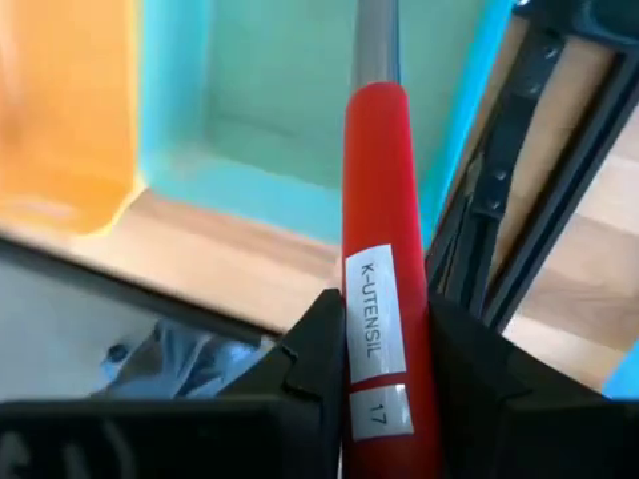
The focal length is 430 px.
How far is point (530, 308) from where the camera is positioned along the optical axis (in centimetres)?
33.5

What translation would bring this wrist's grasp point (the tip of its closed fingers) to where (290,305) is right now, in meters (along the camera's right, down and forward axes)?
(-0.041, 0.040, 0.273)

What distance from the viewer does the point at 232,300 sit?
15.45 inches

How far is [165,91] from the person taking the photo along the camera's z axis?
0.970 ft

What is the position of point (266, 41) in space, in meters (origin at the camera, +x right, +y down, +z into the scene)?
(-0.035, -0.133, 0.292)

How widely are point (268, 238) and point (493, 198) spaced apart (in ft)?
0.601

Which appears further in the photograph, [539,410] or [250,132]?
[250,132]

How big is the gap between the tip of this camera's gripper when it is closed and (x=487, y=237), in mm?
160

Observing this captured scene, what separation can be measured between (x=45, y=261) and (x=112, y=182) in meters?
0.120

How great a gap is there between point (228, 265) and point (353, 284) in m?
0.294

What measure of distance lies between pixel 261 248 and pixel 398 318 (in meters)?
0.282

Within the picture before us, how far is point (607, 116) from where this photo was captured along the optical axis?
0.255m

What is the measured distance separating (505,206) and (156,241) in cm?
28.3

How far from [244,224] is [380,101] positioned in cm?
24.8

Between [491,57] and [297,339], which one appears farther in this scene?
[491,57]

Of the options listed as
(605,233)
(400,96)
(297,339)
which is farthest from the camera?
(605,233)

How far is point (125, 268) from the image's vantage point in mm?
400

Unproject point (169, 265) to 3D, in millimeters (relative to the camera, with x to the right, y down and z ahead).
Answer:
(-131, 23, 389)

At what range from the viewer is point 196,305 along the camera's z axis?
40.5 cm

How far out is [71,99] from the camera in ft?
1.100

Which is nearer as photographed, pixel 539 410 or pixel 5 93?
pixel 539 410

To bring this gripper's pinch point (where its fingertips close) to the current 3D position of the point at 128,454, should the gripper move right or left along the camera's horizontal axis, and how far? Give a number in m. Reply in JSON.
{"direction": "left", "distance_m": 0.032}

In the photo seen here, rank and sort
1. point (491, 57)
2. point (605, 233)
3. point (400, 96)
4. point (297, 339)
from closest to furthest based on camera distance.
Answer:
point (297, 339), point (400, 96), point (491, 57), point (605, 233)

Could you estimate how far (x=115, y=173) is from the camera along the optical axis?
1.169 ft

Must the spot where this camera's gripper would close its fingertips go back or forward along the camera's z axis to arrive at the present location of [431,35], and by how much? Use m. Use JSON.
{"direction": "forward", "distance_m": 0.157}

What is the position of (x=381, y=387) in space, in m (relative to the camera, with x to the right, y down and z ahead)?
(0.012, 0.028, 0.081)

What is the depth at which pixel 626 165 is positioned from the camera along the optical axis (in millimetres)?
276
